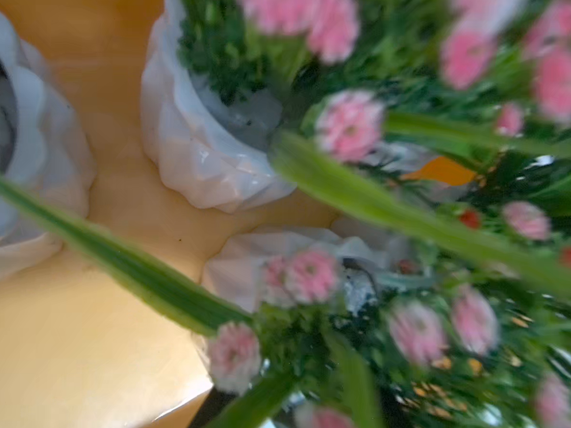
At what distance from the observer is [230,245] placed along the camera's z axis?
0.624 feet

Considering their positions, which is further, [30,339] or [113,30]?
[113,30]

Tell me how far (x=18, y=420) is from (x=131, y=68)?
16.8 cm

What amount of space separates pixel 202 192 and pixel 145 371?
94 millimetres

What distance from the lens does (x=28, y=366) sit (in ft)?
0.513

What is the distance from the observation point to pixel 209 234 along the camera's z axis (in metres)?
0.193

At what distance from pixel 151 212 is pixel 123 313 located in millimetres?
51

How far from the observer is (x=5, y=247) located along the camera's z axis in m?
0.103

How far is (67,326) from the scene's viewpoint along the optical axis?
16.3 cm

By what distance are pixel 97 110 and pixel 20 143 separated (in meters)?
0.087

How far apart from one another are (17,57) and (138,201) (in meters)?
0.088

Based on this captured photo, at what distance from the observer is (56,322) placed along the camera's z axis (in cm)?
16.2

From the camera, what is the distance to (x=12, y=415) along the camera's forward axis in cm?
15.3

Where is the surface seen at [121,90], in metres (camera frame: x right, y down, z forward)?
(-0.088, -0.063, 0.179)

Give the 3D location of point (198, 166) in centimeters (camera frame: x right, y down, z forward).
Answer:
(-3.6, -1.9, 13.6)

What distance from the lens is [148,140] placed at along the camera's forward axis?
0.166 m

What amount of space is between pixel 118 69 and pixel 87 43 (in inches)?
0.69

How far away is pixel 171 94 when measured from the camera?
0.387 ft

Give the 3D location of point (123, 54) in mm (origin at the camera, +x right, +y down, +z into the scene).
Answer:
(-88, -82, 181)
